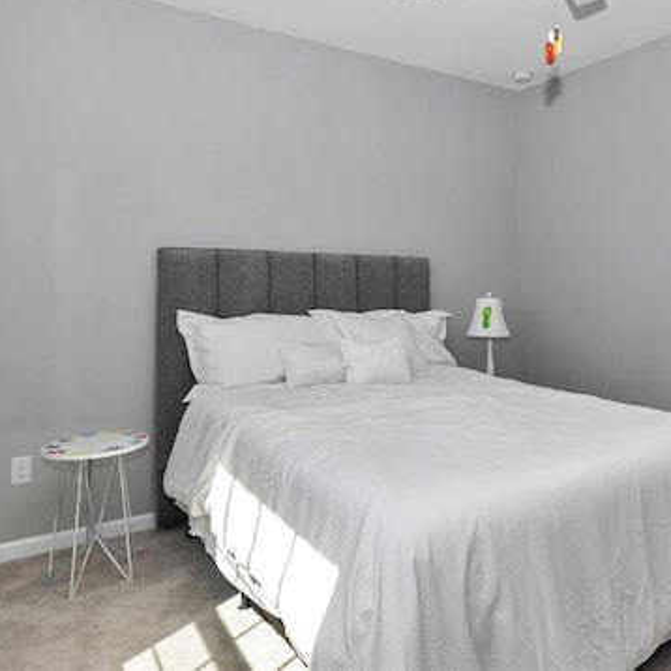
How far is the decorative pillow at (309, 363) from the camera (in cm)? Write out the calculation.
Edges: (282, 364), (345, 364)
Real size ≈ 30.7 cm
Size in the image = 345 - 282 = 63 px
Focal length ≈ 640 px
Depth = focal length * real size / size in the image = 640 * 30.7 / 63 = 311.9 cm
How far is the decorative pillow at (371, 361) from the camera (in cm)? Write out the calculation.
Edges: (343, 362), (409, 360)
Real size ≈ 33.2 cm
Size in the image = sqrt((409 - 343)^2 + (362 - 360)^2) = 66 px
Depth = focal length * real size / size in the image = 640 * 33.2 / 66 = 321.9 cm
